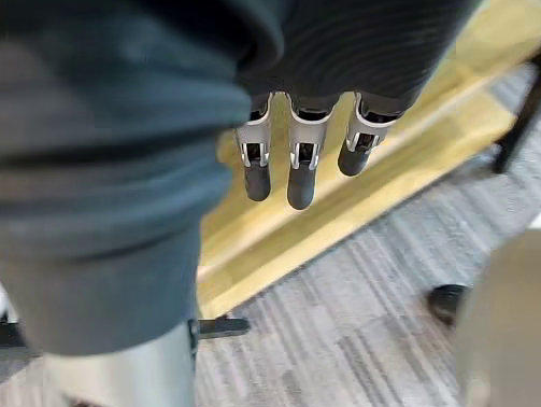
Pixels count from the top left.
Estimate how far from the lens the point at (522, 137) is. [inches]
16.7 inches.

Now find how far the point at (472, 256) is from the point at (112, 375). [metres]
0.577 metres.

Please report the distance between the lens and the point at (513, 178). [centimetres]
51.9 centimetres.

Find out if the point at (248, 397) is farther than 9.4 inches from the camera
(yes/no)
Yes.

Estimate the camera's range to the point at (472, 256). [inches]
20.2 inches.

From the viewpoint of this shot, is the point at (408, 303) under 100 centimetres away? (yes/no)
Yes.

